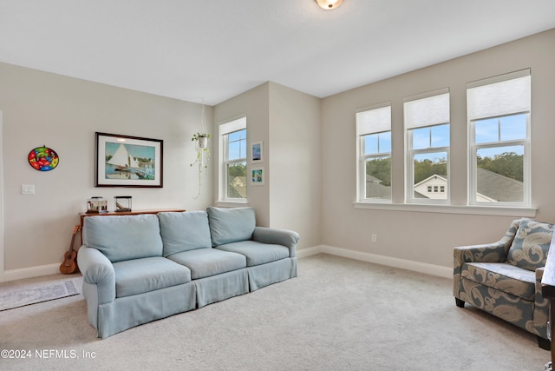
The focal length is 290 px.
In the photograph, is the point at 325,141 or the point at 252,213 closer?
the point at 252,213

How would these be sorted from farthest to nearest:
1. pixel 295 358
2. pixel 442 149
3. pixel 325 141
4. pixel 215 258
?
1. pixel 325 141
2. pixel 442 149
3. pixel 215 258
4. pixel 295 358

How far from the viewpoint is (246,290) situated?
3.09m

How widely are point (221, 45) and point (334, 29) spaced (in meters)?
1.22

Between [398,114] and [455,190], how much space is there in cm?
127

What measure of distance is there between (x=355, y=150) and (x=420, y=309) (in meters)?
2.50

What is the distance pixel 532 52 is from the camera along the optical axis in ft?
9.71

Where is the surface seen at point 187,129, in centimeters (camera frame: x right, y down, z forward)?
(-160, -99, 512)

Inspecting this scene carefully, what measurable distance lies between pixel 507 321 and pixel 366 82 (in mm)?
3324

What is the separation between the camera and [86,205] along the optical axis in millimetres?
4066

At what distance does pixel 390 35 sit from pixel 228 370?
325 cm

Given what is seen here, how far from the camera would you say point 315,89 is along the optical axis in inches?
179

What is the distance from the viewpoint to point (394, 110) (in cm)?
403

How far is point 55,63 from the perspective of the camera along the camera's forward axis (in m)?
3.55

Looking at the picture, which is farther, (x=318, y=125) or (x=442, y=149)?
(x=318, y=125)

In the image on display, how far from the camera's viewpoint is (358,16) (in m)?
2.61

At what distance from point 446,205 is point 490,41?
1.85 m

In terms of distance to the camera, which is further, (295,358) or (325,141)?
(325,141)

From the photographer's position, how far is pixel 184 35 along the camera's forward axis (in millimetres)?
2916

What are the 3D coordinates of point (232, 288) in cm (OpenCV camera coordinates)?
(-46, 106, 297)

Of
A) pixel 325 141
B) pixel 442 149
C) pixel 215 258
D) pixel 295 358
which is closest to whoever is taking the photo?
pixel 295 358

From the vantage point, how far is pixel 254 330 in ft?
7.47

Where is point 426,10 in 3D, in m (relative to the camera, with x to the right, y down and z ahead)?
(1.31, -1.53, 2.52)
